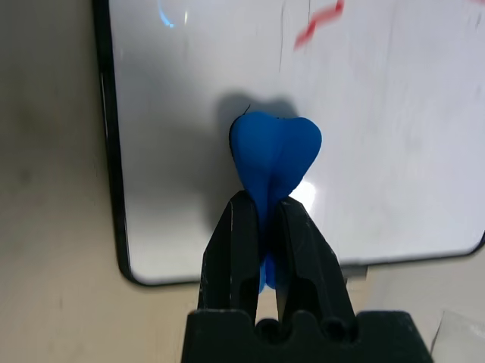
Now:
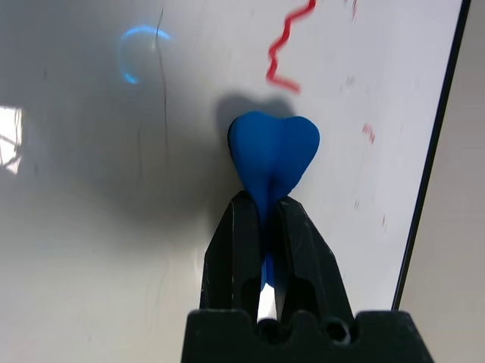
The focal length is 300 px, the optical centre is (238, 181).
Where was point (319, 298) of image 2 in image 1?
on the gripper
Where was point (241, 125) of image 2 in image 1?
on the gripper
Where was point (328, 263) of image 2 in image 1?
on the gripper
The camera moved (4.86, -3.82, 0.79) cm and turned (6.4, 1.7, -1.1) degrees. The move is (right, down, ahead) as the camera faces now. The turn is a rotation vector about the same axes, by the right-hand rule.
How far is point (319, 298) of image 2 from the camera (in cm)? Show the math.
In image 1: it moves with the camera, so can't triangulate
Depth by eye ≈ 7.2 cm
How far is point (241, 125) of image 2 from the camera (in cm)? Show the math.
In image 1: it moves with the camera, so can't triangulate
Depth by eye ≈ 11.6 cm
